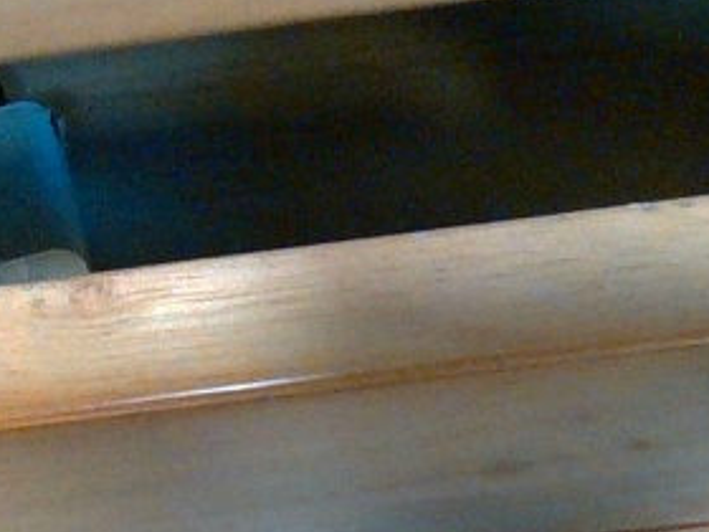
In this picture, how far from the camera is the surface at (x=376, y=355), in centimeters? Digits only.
7.3
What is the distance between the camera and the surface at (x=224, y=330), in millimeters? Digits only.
74
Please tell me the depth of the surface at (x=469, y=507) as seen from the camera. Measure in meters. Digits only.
0.090
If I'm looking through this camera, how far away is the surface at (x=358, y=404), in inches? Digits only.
2.9
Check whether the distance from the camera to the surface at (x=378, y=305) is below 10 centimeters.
yes
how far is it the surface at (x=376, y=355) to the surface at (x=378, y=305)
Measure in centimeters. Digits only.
0.4
